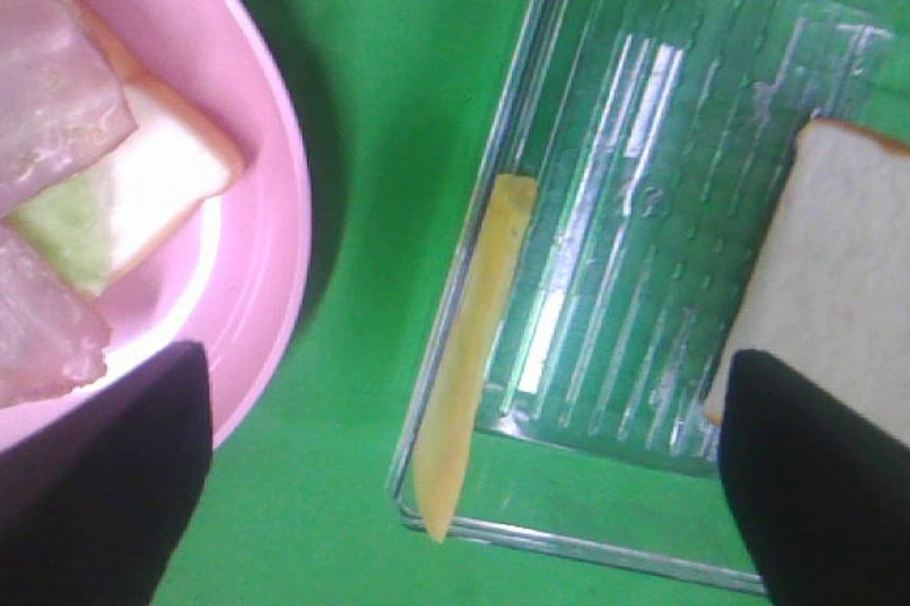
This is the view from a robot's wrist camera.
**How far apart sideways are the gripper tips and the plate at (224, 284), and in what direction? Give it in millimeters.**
Estimate: 70 mm to the left.

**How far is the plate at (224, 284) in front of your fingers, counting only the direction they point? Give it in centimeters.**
10.4 cm ahead.

